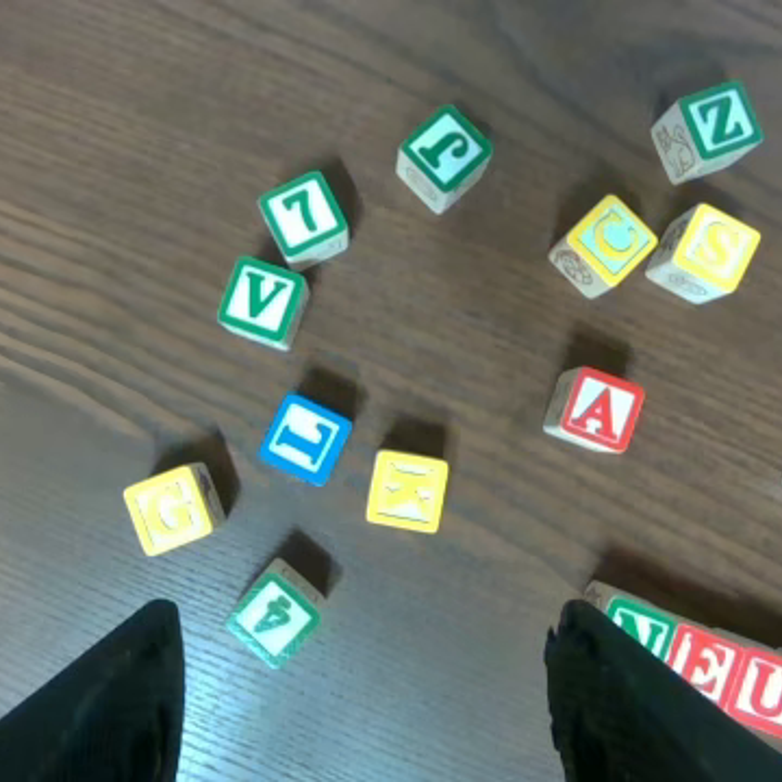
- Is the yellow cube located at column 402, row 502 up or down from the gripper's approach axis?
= down
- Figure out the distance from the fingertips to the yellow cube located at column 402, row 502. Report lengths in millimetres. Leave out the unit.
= 199
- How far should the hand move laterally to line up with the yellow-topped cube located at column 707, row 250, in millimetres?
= right 147
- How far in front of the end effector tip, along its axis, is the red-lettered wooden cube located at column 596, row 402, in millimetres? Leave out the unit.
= 193
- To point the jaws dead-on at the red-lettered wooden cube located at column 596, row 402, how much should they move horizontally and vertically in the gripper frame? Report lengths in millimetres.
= right 99, down 62
